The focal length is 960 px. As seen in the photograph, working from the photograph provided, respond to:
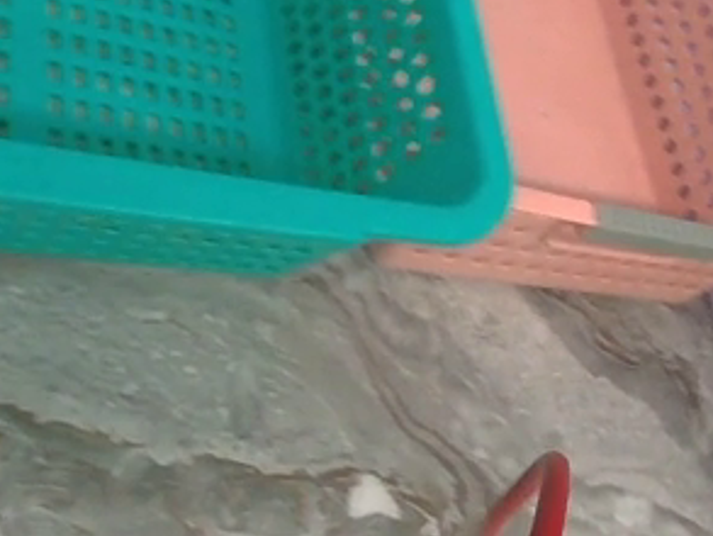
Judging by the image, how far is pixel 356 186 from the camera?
36.8cm

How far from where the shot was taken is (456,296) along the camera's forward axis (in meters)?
0.426

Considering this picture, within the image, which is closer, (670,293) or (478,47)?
(478,47)

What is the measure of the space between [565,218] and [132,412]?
171 millimetres

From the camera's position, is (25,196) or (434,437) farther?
(434,437)

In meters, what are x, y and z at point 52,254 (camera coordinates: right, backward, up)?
(-0.102, -0.344, 0.004)

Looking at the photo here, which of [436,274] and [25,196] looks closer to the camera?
[25,196]

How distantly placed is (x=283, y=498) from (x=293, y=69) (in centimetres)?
18.1

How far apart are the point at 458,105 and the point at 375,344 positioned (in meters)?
0.111

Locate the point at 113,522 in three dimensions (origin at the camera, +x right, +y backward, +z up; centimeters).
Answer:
(-7.7, -31.5, -8.2)

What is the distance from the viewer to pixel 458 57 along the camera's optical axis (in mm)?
337

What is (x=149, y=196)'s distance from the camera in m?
0.254

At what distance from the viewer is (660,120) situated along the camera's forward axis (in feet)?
1.733

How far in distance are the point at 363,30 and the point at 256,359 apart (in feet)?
0.443

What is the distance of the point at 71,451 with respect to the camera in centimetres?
32.0

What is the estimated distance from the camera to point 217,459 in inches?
13.42

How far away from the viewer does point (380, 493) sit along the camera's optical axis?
36.3 cm

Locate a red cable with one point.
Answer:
(539, 527)
